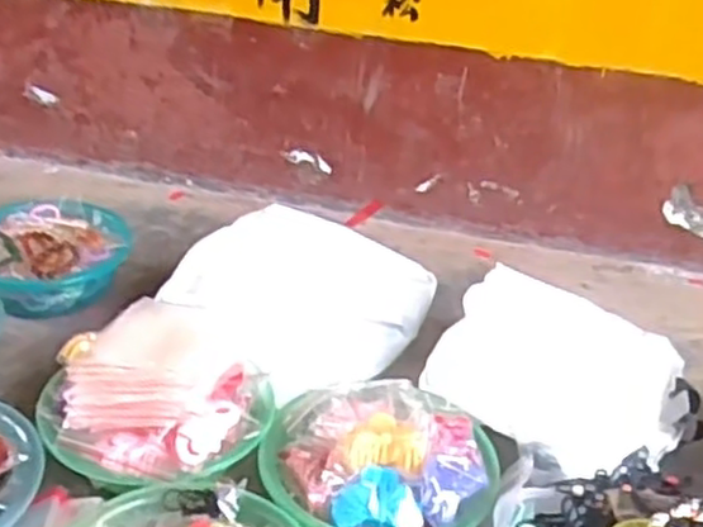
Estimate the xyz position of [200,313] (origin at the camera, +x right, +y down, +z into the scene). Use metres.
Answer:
(-0.173, 0.057, 1.022)

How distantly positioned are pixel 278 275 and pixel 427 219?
42.4cm

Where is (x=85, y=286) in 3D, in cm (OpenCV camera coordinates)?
(-35.1, 3.1, 117.6)

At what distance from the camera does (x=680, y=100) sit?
1.33 meters

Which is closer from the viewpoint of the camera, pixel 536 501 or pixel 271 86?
pixel 536 501

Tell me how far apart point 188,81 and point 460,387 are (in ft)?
2.38

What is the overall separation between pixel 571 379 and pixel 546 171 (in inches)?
18.67

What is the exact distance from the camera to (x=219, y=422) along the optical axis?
0.88m

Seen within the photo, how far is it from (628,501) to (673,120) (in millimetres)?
749

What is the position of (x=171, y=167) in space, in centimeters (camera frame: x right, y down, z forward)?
(-31.0, -16.5, 153.2)

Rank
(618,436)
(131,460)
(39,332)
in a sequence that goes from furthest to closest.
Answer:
(39,332), (618,436), (131,460)

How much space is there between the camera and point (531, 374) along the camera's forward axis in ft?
3.46

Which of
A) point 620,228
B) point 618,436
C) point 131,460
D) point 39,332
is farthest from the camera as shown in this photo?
point 620,228

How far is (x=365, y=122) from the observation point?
1.44m

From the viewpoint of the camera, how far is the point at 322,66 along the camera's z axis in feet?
4.61

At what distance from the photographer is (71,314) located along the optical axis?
1186mm

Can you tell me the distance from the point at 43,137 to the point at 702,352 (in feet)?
3.73

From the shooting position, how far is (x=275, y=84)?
1.43 meters

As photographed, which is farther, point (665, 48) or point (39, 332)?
point (665, 48)

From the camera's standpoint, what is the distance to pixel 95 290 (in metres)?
1.18

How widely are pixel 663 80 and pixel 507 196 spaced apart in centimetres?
29.8

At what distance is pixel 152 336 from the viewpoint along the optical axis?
3.137 feet
